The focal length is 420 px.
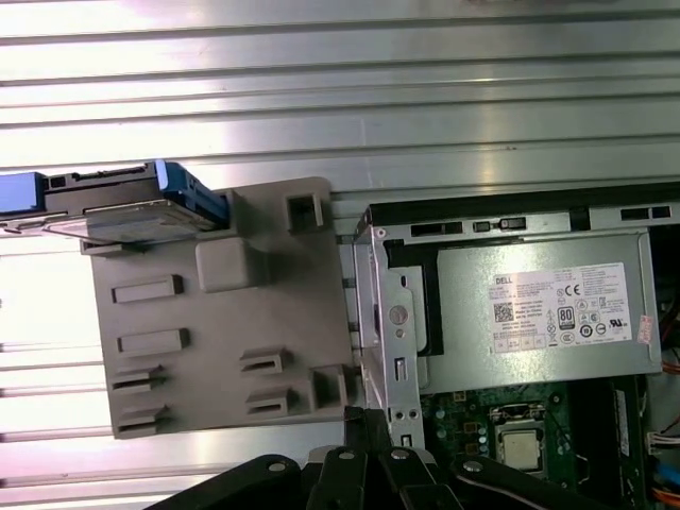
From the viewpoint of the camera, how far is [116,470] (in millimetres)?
371

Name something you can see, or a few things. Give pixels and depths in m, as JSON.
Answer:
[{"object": "disk", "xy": [129, 207], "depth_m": 0.231}, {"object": "holder", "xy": [224, 320], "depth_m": 0.370}]

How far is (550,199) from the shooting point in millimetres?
217

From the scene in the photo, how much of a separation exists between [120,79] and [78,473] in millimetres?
358

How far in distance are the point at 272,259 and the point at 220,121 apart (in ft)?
0.448

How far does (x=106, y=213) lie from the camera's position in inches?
9.16

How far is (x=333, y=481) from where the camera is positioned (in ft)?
0.310

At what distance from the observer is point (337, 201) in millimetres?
384

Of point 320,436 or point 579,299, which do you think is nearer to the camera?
point 579,299

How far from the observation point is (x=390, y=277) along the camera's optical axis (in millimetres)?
210

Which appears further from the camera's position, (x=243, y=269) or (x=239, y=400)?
(x=239, y=400)

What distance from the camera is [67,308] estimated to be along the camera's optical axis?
375 mm

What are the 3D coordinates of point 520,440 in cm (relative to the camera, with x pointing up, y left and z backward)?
(-15.4, -15.3, -35.5)

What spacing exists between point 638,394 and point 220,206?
360 mm

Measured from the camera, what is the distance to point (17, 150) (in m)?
0.379

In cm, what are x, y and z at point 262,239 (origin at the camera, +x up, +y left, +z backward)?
(1.8, 6.9, -37.3)

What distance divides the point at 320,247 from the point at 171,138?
16.9 centimetres
